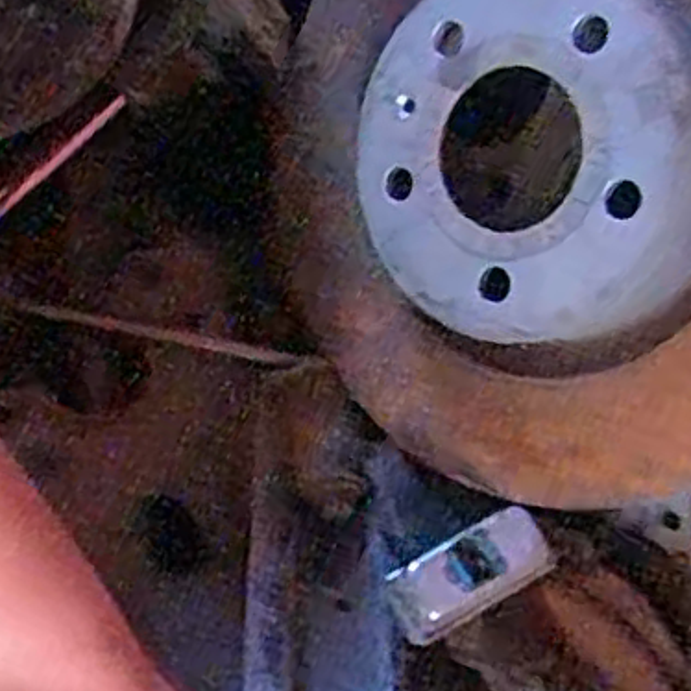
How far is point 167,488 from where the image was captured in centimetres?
53.2

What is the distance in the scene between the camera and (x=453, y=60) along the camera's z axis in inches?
17.03

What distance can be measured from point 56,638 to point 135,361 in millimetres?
285

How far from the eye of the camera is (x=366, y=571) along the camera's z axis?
0.49m

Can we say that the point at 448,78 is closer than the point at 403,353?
Yes

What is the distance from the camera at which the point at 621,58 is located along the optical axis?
38.4 centimetres

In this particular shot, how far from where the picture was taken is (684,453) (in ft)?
1.34

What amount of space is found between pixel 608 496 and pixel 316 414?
15.9 centimetres

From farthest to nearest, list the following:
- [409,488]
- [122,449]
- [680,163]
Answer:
[122,449] > [409,488] > [680,163]

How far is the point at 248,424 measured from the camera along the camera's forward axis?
1.780 feet

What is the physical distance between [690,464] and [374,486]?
0.511 ft

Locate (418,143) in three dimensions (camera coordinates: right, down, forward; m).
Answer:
(0.032, -0.088, 0.449)

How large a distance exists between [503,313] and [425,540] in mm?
118

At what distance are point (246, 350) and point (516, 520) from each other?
0.17 metres

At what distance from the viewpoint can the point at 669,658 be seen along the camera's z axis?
1.644 ft

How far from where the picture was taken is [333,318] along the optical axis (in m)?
0.53

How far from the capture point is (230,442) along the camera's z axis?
541mm

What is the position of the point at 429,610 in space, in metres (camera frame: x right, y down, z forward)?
(0.036, 0.114, 0.446)

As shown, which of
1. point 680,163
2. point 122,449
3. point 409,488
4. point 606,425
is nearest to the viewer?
point 680,163

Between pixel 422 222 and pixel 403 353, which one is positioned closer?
pixel 422 222

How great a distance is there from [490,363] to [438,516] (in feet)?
0.24

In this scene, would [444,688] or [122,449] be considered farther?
[122,449]

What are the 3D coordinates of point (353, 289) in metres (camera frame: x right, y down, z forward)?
(0.004, -0.029, 0.526)
